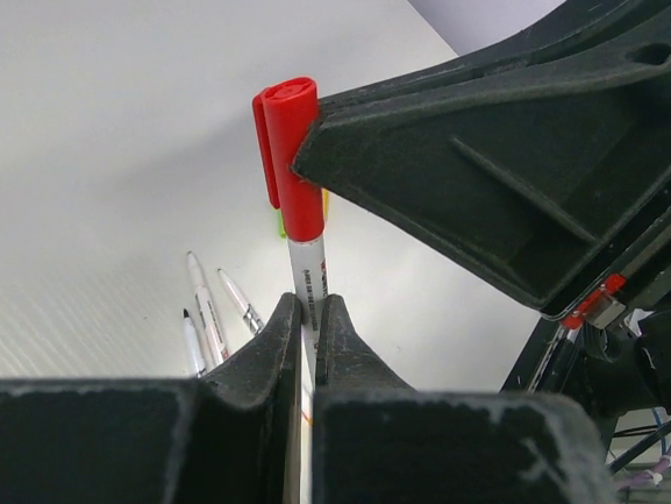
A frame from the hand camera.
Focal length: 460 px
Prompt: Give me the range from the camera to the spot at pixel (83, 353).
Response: From where the picture was taken, the spot at pixel (83, 353) is about 27.1 cm away.

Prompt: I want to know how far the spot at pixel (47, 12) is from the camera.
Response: The spot at pixel (47, 12) is at a depth of 35.9 cm.

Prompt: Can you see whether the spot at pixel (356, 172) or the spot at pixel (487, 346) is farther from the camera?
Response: Of the spot at pixel (356, 172) and the spot at pixel (487, 346), the one farther from the camera is the spot at pixel (487, 346).

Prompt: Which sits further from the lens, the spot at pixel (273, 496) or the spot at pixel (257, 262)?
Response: Comparing the spot at pixel (257, 262) with the spot at pixel (273, 496), the object at greater depth is the spot at pixel (257, 262).

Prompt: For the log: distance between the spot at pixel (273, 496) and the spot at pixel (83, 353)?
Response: The vector from the spot at pixel (273, 496) to the spot at pixel (83, 353) has a length of 25.0 cm.

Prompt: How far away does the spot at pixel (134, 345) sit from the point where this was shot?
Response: The depth of the spot at pixel (134, 345) is 28.5 cm.

